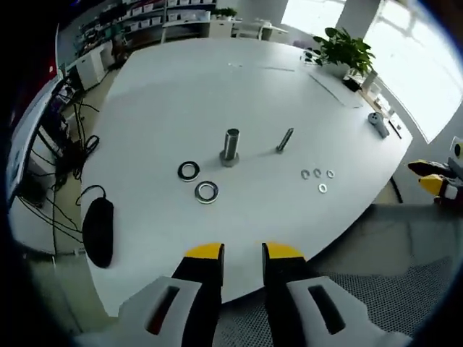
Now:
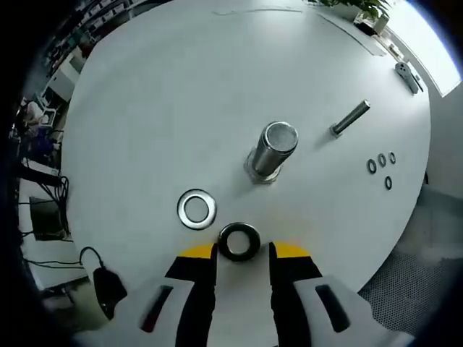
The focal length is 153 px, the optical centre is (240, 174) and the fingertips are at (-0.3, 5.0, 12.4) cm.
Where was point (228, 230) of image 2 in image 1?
[202, 182]
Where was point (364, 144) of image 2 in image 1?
[302, 161]
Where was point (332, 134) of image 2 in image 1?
[276, 150]
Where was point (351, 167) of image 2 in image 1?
[287, 171]
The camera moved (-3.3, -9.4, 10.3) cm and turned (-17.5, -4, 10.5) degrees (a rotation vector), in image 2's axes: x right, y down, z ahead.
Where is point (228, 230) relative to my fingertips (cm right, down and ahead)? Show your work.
In image 1: (202, 182)
Lens distortion: small
With the camera's turn undone = (202, 182) rotated by (17.5, 4, -10.5) degrees = (210, 141)
Shift in y = 141 - 230 = -89 px
Pixels from centre = 141 - 174 = -33 px
Depth = (focal length · move down - pixels from centre · move ahead) / shift = (153 · (-9.4) - (-33) · 10.3) / (-89) = (-1438.2 - (-339.9)) / (-89) = -1098.3 / (-89) = 12.3 cm
Right of the camera ≈ -1.0 cm
Down from the camera ≈ 4.8 cm
Offset = (right, down, depth) - fingertips = (-1.0, 4.8, 12.3) - (-0.3, 5.0, 12.4) = (-0.7, -0.2, -0.1) cm
Between the fingers? yes
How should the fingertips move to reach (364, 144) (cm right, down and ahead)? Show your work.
In image 1: (302, 161)
Lens distortion: too large to triangulate
Estimated depth ≈ 14.6 cm
Right of the camera ≈ 16.0 cm
Down from the camera ≈ -3.9 cm
Offset = (right, down, depth) - fingertips = (16.0, -3.9, 14.6) - (-0.3, 5.0, 12.4) = (16.3, -8.9, 2.2) cm
Between the fingers? no
